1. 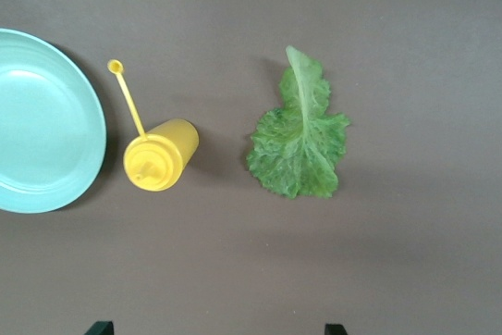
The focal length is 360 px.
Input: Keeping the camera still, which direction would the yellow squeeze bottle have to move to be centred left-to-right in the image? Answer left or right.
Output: Right
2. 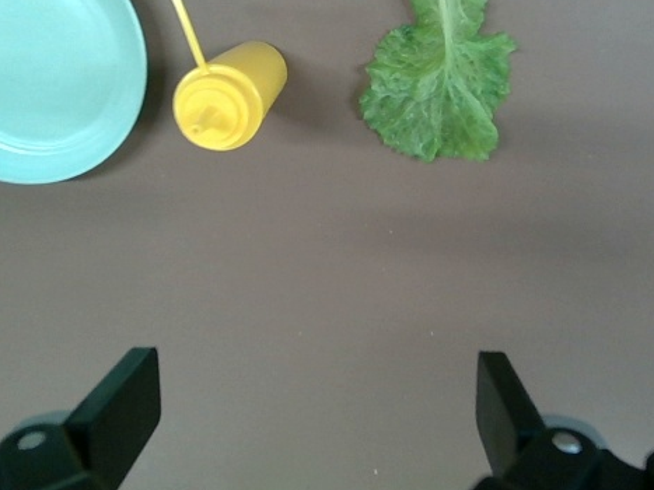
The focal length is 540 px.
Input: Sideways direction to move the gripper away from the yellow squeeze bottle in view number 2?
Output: Right
